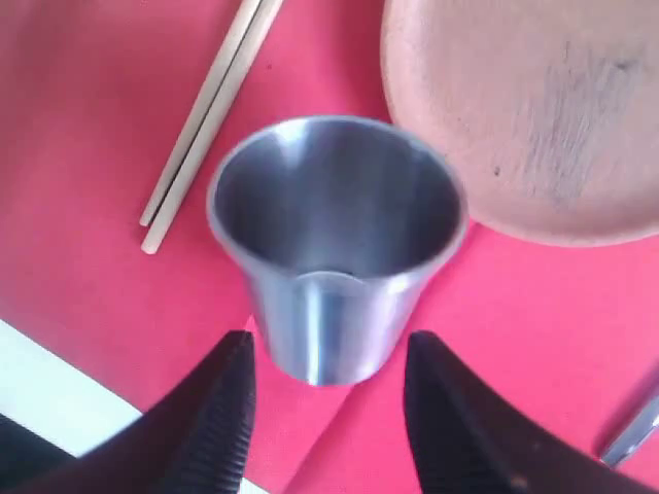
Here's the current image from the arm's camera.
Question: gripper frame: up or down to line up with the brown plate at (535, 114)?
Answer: up

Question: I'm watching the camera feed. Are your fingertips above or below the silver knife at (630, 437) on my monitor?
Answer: above

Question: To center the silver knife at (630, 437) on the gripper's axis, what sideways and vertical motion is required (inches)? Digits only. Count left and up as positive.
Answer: -5.3, -3.7

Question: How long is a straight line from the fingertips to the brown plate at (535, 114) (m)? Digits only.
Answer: 0.134

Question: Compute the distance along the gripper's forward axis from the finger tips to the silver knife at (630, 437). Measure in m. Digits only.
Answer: 0.078

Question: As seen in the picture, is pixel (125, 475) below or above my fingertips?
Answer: below

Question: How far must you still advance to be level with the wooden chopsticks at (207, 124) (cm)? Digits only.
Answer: 11.8

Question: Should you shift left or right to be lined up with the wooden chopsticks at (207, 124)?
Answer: left

